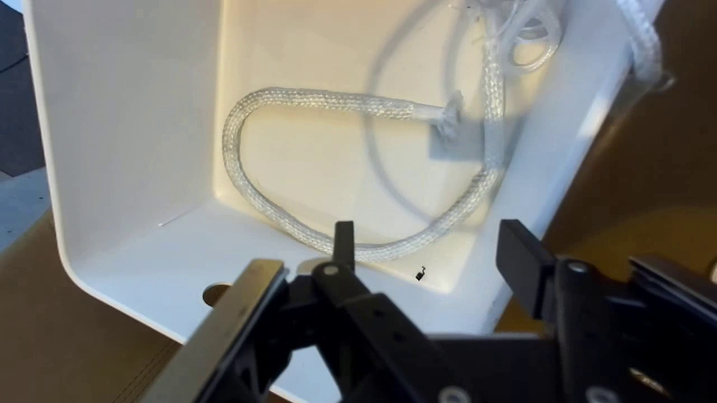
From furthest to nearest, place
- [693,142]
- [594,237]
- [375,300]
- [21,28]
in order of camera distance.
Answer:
[21,28] > [594,237] > [693,142] > [375,300]

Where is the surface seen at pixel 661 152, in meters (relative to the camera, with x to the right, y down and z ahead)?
(0.218, -0.036, 0.296)

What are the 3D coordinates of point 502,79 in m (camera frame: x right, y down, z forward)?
(0.105, -0.090, 0.301)

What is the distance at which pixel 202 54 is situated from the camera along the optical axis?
1.126 ft

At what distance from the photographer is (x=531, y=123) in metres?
0.291

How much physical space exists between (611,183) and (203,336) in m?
0.320

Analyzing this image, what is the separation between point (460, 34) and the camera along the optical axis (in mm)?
299

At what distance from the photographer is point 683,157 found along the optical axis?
0.293 metres

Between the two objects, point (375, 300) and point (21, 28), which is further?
point (21, 28)

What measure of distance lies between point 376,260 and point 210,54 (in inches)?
9.15

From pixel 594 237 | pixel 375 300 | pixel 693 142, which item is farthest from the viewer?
pixel 594 237

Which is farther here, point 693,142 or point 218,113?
point 218,113

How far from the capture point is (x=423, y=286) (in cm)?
38.3

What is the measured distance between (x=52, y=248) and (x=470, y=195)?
36.9 cm

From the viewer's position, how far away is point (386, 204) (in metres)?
0.365

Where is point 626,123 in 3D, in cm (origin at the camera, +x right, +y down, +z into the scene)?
(19.2, -5.6, 29.5)

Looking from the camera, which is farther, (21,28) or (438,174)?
(21,28)

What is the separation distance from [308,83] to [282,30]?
0.046 meters

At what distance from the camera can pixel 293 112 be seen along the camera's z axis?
0.355 m

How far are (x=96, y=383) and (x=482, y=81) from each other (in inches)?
14.45

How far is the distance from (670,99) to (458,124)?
0.464 feet

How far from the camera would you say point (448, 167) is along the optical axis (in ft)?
1.109

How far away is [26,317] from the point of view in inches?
12.96
